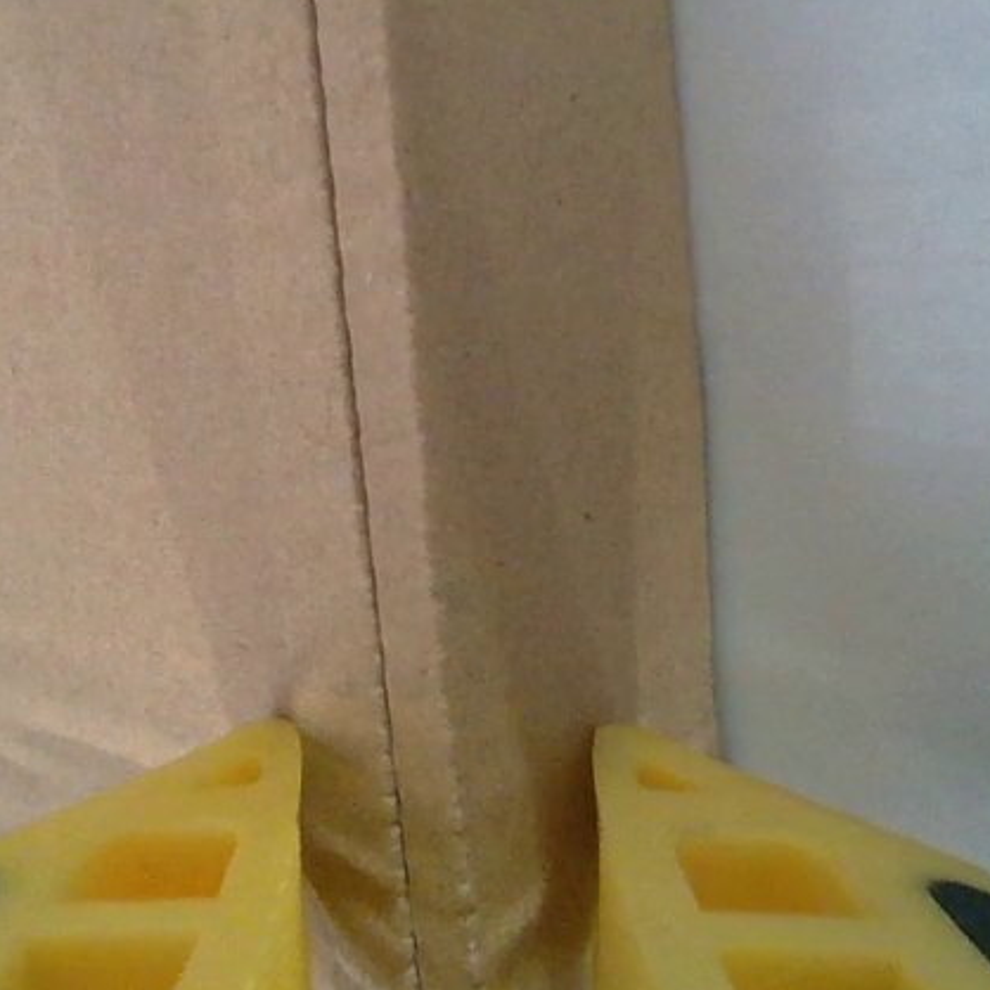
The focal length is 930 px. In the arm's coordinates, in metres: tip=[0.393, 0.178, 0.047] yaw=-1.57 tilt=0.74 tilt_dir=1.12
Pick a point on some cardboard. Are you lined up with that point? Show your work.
Cardboard: pixel (197, 358)
Going straight down, the gripper lands at: (456, 775)
Error right in the picture: about -0.022 m
Error up in the picture: about 0.041 m
Picture right, in the arm's axes = (cos(yaw), sin(yaw)) = (cos(-1.57), sin(-1.57)) = (0.001, -1.000)
Picture up, in the arm's axes = (-sin(yaw), cos(yaw)) = (1.000, 0.001)
Move = error right * picture right + error up * picture up = -0.022 * (0.001, -1.000) + 0.041 * (1.000, 0.001) = (0.041, 0.022) m
New position = tip + move = (0.393, 0.178) + (0.041, 0.022) = (0.434, 0.200) m
Length of the move = sqrt(0.041^2 + 0.022^2) = 0.047 m
Lined up (within 0.02 m)? 0.047 >= 0.02, so no
